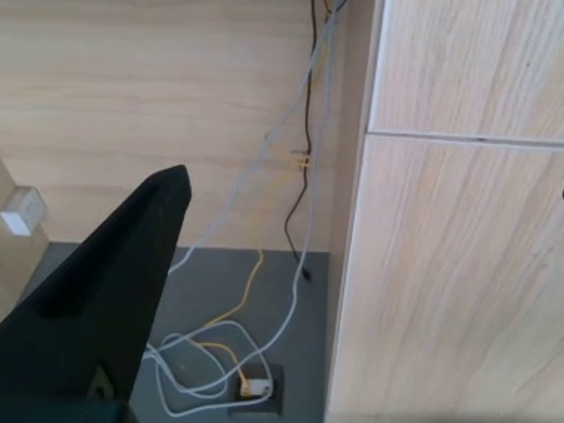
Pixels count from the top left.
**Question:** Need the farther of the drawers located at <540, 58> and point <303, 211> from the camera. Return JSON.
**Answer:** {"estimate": "point <303, 211>"}

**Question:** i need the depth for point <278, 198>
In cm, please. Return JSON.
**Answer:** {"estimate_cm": 116.0}

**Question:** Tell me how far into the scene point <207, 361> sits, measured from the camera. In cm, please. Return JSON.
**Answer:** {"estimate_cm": 113.3}

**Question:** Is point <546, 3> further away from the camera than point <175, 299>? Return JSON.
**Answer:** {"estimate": false}

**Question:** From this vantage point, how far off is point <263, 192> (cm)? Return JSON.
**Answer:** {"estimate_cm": 115.3}

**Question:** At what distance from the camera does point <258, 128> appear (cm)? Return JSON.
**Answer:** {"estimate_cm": 101.5}

